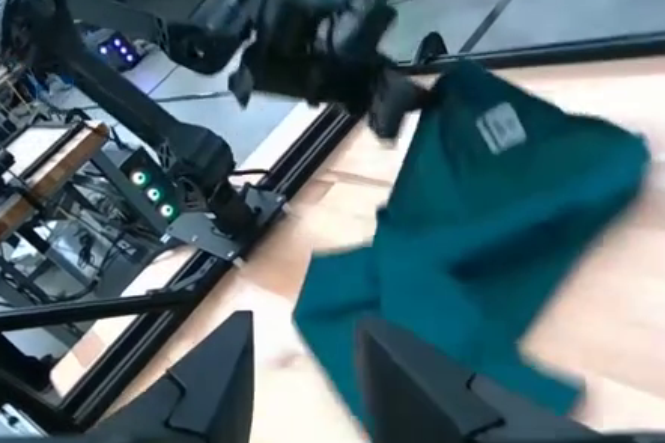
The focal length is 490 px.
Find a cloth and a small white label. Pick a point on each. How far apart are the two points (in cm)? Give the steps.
Cloth: pixel (522, 172), depth ≈ 49.9 cm
Small white label: pixel (498, 124), depth ≈ 50.5 cm
Offset across the image ≈ 5.6 cm
Depth offset = 50.5 − 49.9 = 0.6 cm
Total distance = √(offset across the image² + depth offset²) = √(5.6² + 0.6²) = 5.6 cm
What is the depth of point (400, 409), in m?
0.081
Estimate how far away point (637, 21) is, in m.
1.864
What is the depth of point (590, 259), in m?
0.409
